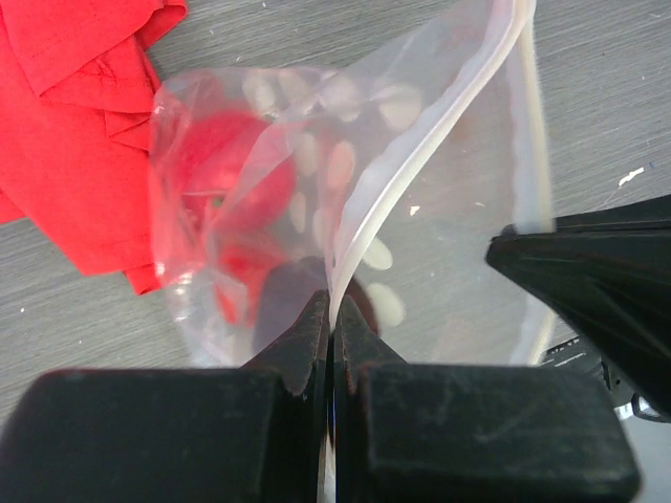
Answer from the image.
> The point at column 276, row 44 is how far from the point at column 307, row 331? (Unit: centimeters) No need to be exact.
27 cm.
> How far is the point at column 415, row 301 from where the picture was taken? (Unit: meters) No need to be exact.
0.39 m.
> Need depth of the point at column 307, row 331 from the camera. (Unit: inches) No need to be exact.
4 in.
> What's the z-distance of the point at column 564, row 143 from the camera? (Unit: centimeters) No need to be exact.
38 cm.
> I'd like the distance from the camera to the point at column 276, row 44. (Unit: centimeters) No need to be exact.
30 cm.
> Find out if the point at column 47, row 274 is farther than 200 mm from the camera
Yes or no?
Yes.
